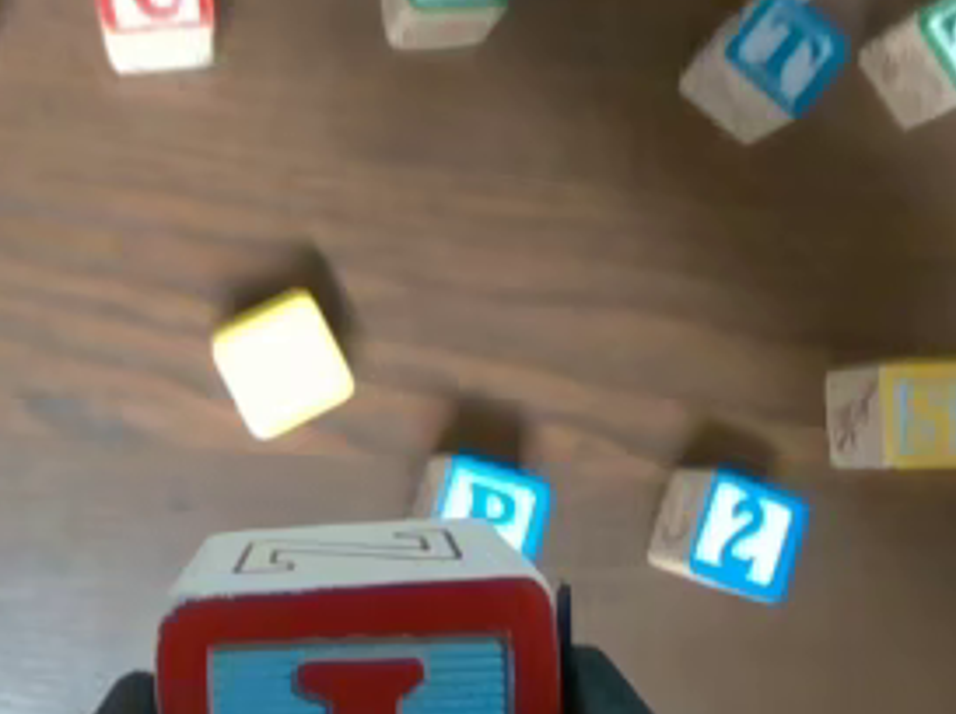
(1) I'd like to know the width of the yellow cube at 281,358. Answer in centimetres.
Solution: Around 3 centimetres
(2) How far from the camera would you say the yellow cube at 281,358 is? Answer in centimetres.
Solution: Around 31 centimetres
